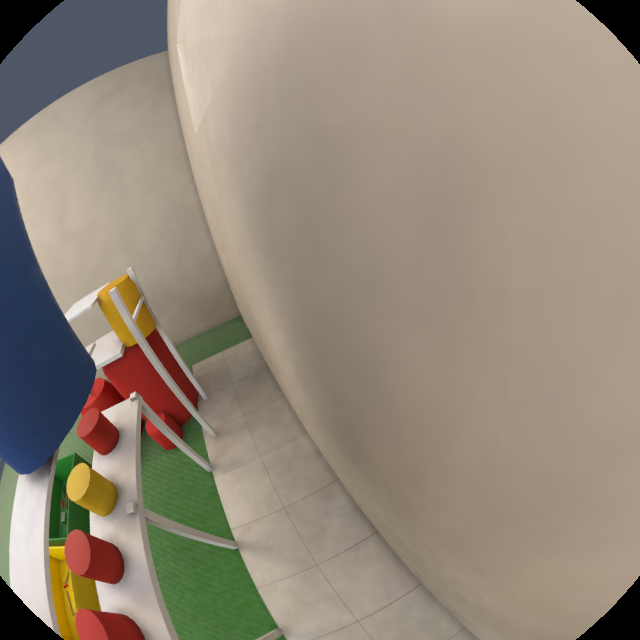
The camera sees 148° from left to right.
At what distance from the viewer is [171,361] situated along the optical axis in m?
1.257

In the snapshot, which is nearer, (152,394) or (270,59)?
(270,59)

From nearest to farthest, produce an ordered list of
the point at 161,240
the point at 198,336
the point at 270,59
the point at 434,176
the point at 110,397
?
the point at 434,176 → the point at 270,59 → the point at 110,397 → the point at 161,240 → the point at 198,336

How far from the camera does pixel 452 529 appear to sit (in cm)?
15.7

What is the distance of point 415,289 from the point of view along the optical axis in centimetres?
10.9

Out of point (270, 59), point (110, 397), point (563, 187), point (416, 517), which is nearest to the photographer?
point (563, 187)

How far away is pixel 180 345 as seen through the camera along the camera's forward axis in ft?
6.679

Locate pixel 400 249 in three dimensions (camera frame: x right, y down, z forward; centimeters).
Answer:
(3.7, -3.2, 10.6)

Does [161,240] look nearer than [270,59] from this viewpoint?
No

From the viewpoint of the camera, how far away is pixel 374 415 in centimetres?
22.6

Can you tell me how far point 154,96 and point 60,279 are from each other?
166.0 cm

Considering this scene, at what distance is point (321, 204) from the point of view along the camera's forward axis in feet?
0.492

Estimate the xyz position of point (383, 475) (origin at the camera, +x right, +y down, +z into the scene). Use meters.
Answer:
(0.088, 0.216, 0.289)

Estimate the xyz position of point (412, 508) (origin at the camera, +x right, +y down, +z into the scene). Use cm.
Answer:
(11.9, 24.3, 23.8)

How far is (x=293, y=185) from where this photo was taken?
0.172 metres

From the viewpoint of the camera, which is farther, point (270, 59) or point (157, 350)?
point (157, 350)

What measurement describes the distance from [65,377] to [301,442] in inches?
41.40

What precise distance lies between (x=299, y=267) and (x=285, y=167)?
0.326 ft

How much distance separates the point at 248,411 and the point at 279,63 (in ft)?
4.794

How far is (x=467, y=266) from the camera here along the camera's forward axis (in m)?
0.077

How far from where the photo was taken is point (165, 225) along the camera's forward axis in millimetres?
1590

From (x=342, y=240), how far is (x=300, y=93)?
3.99 inches

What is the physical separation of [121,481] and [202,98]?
3.184ft
